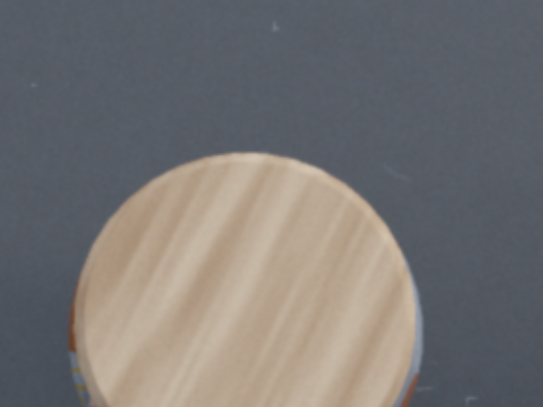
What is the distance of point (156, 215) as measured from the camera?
357 millimetres

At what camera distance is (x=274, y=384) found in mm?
351

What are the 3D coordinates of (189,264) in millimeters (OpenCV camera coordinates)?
(-15, 11, 355)

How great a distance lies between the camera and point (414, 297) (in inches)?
14.70

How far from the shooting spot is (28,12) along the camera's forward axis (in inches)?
20.38

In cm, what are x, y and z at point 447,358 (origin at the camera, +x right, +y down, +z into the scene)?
(4.5, 4.0, 49.9)

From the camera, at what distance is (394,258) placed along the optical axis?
0.356 meters

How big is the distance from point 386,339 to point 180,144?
0.554ft

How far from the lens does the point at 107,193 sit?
508 mm

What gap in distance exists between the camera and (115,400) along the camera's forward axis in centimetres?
35.0

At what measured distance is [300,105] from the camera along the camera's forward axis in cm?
51.3

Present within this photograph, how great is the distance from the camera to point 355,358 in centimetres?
35.2

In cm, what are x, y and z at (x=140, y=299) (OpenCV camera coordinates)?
(-2.4, 1.7, 35.4)
